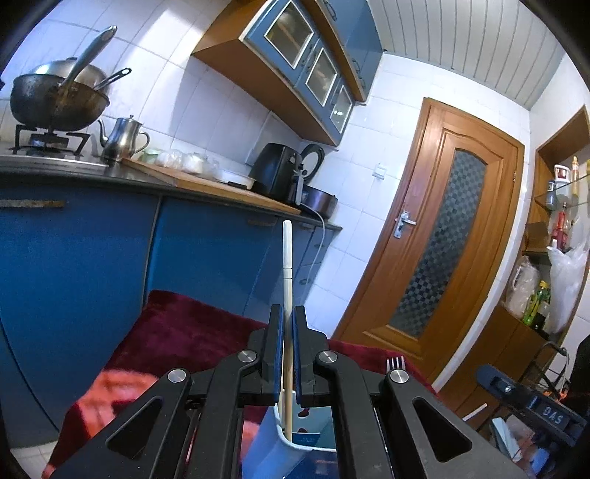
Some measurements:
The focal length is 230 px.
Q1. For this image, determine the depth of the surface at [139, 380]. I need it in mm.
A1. 190 mm.

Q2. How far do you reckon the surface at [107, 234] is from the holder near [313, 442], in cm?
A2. 44.4 cm.

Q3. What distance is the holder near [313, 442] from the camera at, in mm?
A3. 162 mm.

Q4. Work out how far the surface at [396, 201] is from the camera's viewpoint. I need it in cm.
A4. 131.0 cm.

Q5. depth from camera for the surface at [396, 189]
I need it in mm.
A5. 1320 mm.

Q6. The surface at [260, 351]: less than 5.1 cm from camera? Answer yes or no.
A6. No.

